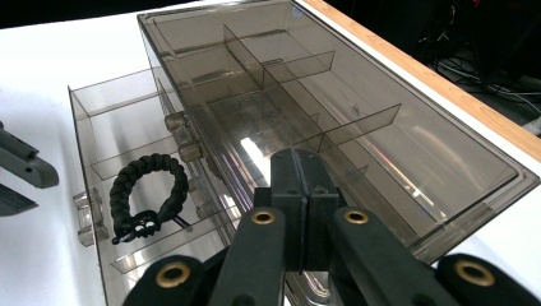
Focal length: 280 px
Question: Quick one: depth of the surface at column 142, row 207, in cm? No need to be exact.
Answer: Close to 22 centimeters.

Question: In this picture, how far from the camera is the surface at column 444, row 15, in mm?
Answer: The surface at column 444, row 15 sits about 1577 millimeters away.

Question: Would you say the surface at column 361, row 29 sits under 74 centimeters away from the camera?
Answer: Yes.

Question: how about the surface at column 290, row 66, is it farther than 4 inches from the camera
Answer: Yes.

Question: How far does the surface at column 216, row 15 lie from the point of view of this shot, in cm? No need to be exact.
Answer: Close to 23 centimeters.

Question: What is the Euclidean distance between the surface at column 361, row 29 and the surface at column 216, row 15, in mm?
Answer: Just about 348 millimeters.

